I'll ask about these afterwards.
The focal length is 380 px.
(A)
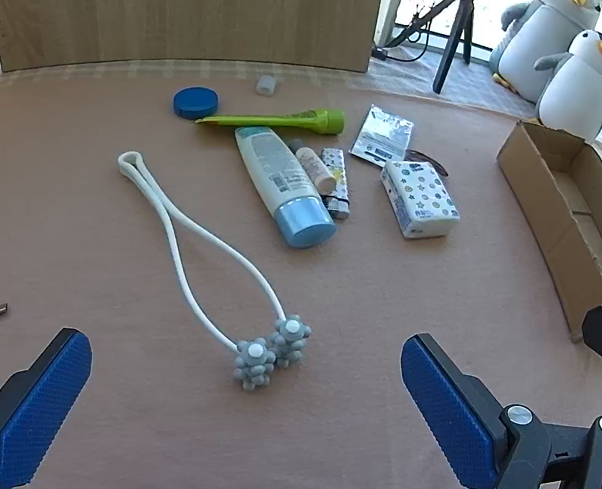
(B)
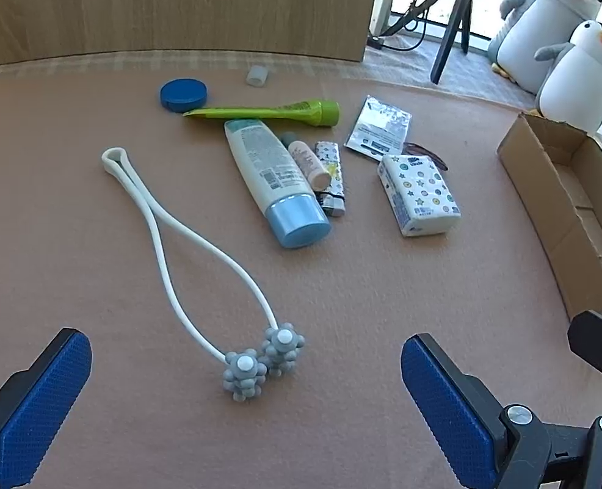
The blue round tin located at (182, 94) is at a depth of 35.3 cm.
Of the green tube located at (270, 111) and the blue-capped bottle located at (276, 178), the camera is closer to the blue-capped bottle.
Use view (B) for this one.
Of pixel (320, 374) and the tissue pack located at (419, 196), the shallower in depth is pixel (320, 374).
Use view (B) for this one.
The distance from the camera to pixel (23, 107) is 32.3 cm.
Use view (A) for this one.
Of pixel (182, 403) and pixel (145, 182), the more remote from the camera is pixel (145, 182).
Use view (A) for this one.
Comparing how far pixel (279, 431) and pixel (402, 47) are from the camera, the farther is pixel (402, 47).
